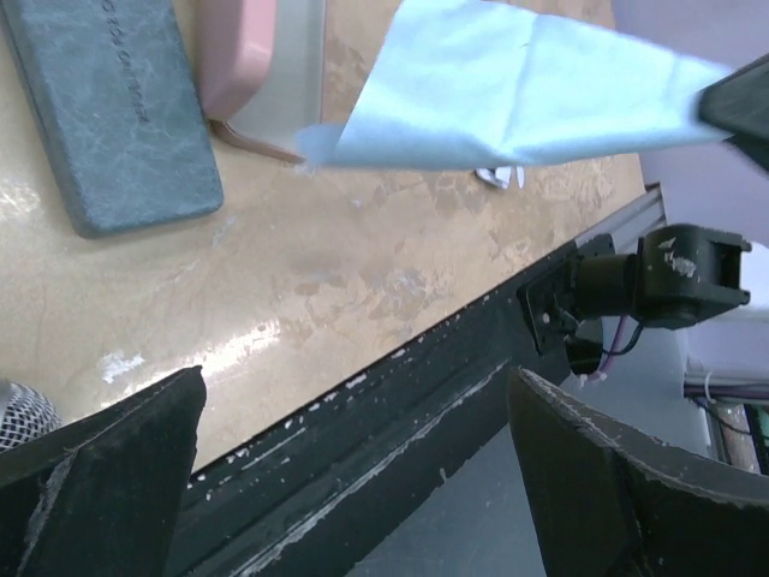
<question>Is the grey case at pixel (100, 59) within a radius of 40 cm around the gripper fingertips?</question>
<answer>Yes</answer>
